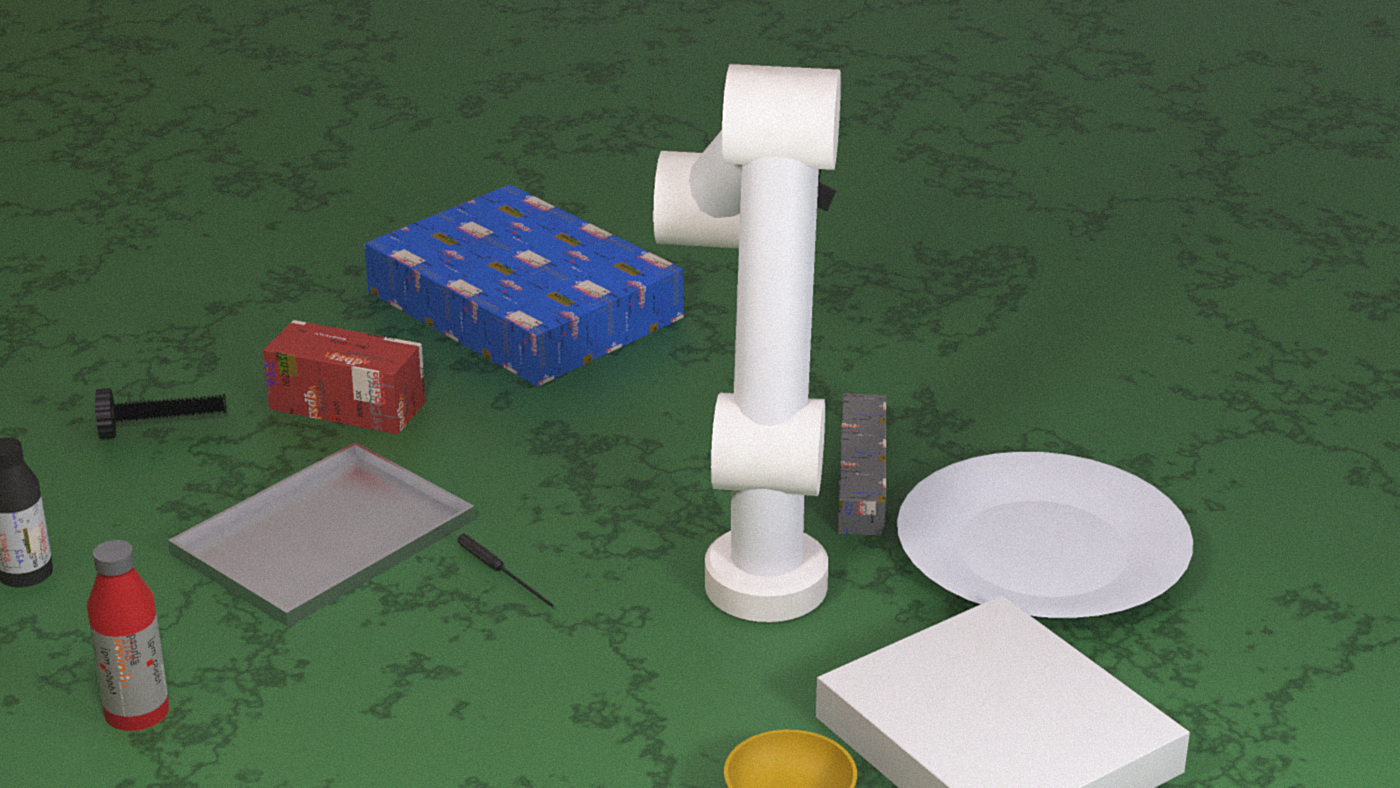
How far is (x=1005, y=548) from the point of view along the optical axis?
84.31 inches

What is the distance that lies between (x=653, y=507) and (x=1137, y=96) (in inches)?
43.17

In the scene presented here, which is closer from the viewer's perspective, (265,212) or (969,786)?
(969,786)

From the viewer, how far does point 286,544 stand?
2.147m

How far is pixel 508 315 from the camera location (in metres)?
2.393

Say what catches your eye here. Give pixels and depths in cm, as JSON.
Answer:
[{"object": "bottle", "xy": [126, 641], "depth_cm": 188.2}, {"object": "plate", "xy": [1045, 534], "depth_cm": 216.1}]

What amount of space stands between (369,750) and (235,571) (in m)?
0.282

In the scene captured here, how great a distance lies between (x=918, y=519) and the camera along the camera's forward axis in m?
2.158

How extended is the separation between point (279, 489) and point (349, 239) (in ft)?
1.706

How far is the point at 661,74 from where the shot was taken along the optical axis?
10.017 ft

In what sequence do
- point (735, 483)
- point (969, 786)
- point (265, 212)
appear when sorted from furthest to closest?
point (265, 212) → point (735, 483) → point (969, 786)

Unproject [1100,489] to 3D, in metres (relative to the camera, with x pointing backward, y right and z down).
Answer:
(-2.208, 0.369, 0.088)

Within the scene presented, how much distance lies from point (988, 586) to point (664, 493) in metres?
0.324

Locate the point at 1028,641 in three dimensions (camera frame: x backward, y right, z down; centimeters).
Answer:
(-196.1, 26.9, 20.3)

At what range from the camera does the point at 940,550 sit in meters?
2.129

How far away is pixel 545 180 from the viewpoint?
2.790 metres

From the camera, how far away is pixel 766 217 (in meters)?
1.930

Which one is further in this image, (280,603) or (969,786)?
(280,603)
